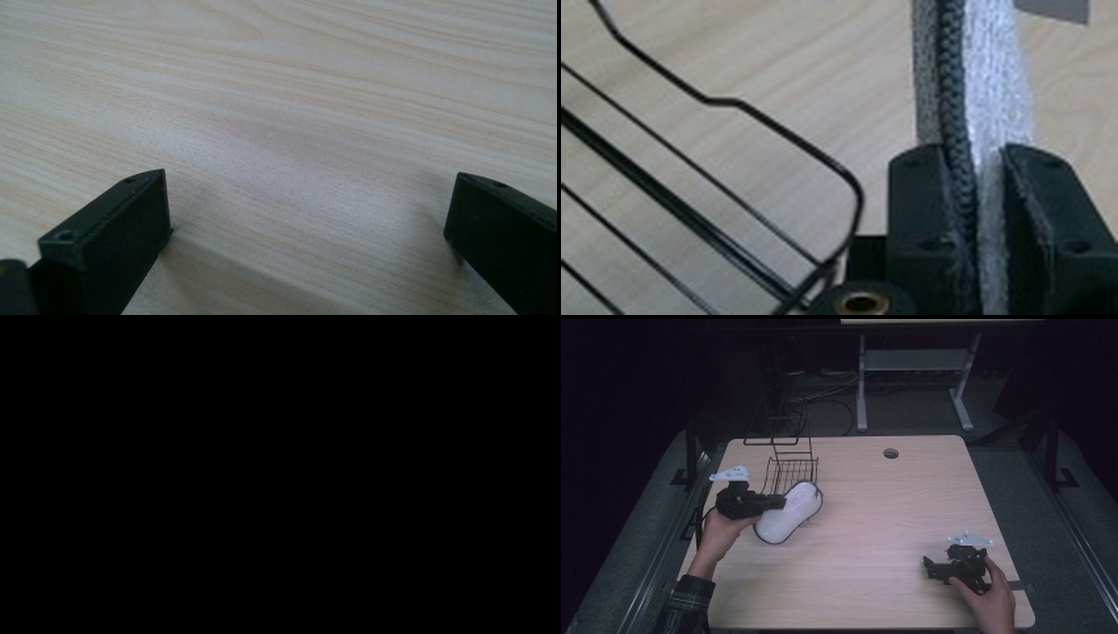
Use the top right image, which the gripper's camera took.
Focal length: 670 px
farther of the surface at (969, 182) and the surface at (676, 286) - The surface at (676, 286).
nearer the camera, the surface at (565, 129) or the insole near (972, 78) - The insole near (972, 78).
camera range to the surface at (871, 154) - 11.9 inches.
estimated depth of the surface at (1082, 90) - 14.0 inches.
the surface at (1051, 50) to the insole near (972, 78) straight line - 11.1 inches.
